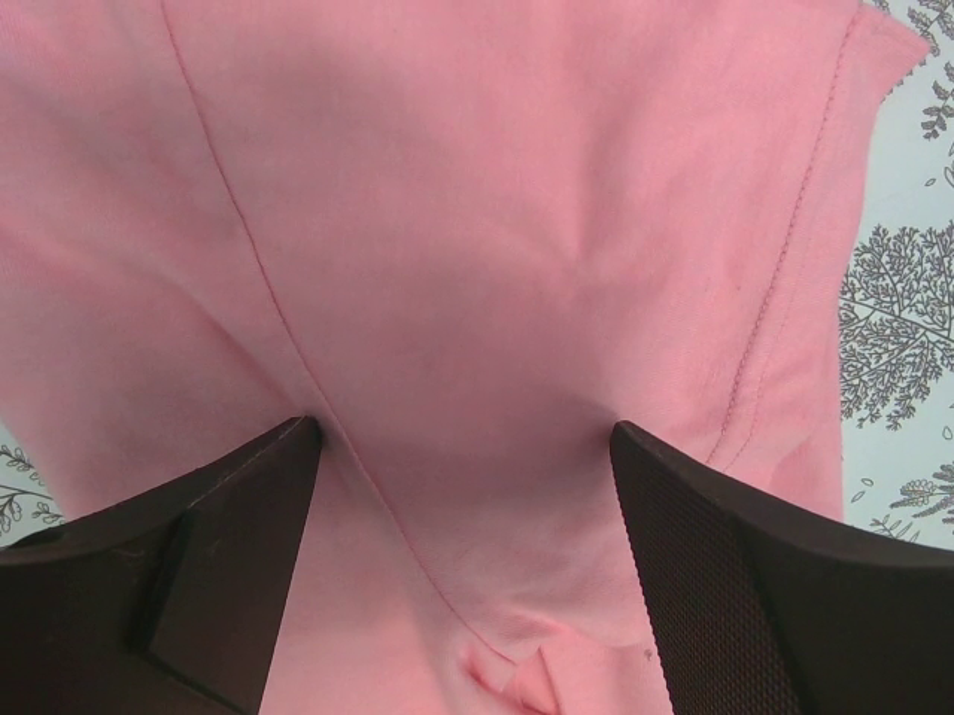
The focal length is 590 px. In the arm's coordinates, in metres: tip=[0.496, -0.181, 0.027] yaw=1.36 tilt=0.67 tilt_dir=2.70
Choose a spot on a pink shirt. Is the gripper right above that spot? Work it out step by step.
Pink shirt: at (474, 234)
Going straight down, the gripper lands at: (459, 433)
Gap right in the image ≈ 0.003 m
Gap up in the image ≈ 0.049 m
Image right, in the arm's axes = (cos(yaw), sin(yaw)) = (cos(1.36), sin(1.36)) = (0.209, 0.978)
Image up, in the arm's axes = (-sin(yaw), cos(yaw)) = (-0.978, 0.209)
Move = gap right × image right + gap up × image up = 0.003 × (0.209, 0.978) + 0.049 × (-0.978, 0.209) = (-0.047, 0.013) m
Goal = tip + move = (0.496, -0.181) + (-0.047, 0.013) = (0.449, -0.168) m
Length of the move = √((-0.047)² + 0.013²) = 0.049 m
Lined up (within 0.02 m)? 0.049 ≥ 0.02, so no
